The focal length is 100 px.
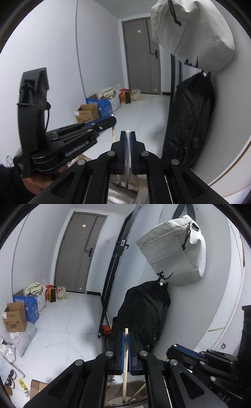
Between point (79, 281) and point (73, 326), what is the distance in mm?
1363

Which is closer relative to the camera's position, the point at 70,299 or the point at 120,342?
the point at 120,342

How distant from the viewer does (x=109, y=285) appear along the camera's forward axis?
0.791 m

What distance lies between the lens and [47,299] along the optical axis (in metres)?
1.317

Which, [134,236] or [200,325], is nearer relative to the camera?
[200,325]

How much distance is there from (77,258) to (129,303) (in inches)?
80.53

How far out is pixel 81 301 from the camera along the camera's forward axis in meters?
1.722

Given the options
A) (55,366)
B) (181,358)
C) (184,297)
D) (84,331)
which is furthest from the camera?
(84,331)

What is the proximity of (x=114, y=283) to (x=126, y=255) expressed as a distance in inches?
17.05

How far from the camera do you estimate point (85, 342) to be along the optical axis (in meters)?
0.907

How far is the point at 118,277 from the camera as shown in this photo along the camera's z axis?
1112mm

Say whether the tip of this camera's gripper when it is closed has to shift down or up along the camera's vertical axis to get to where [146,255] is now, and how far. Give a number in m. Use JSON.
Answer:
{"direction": "up", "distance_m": 0.202}

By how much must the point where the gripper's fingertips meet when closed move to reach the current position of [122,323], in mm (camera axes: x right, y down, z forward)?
(-11, 20, 311)

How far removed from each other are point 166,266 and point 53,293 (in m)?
1.732

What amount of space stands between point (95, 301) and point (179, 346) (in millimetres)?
1932

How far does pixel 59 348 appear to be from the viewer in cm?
70.7

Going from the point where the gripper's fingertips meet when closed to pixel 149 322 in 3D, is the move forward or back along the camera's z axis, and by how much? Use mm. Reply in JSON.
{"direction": "forward", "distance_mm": 185}

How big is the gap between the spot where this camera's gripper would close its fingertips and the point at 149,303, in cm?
22.7

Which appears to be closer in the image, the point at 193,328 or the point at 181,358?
the point at 181,358

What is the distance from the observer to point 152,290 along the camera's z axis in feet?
1.201

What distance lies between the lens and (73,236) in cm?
142.2

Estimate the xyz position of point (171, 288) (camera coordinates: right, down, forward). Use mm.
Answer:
(200, -100, 378)

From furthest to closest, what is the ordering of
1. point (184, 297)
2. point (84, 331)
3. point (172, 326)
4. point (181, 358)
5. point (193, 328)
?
point (84, 331)
point (172, 326)
point (184, 297)
point (193, 328)
point (181, 358)

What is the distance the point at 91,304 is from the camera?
5.679ft

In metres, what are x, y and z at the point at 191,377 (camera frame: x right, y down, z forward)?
(0.046, 0.046, 0.043)

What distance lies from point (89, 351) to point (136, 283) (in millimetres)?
744

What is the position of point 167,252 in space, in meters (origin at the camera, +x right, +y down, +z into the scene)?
(0.113, -0.158, 0.207)
